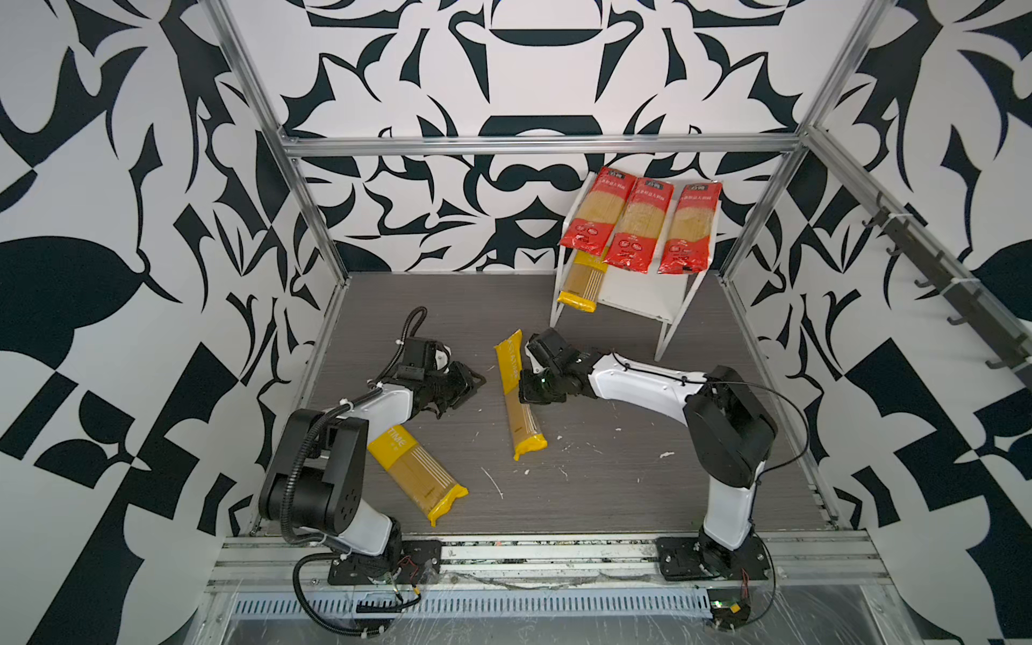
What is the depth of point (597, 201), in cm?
89.3
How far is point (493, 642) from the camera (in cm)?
68.4
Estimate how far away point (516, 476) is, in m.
0.861
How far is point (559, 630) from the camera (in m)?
0.690
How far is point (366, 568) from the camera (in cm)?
69.1
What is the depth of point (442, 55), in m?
0.826
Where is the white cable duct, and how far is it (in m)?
(644, 600), 0.722 m
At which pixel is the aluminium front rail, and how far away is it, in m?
(812, 561), 0.772 m
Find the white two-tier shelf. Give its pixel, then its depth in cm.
(661, 298), 96.4 cm
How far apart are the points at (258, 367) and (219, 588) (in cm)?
41.0
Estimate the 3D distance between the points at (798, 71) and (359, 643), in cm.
138.7
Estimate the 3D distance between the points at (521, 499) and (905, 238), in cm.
81.8
